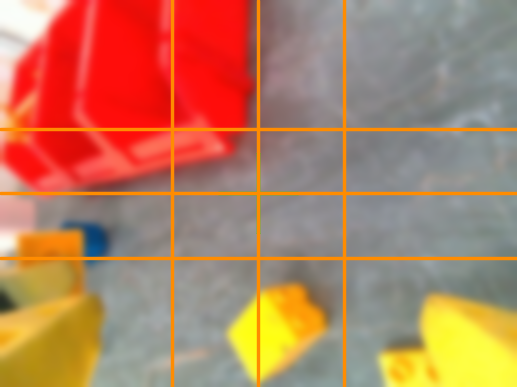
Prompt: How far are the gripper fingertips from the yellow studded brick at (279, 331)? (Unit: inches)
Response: 3.0 inches

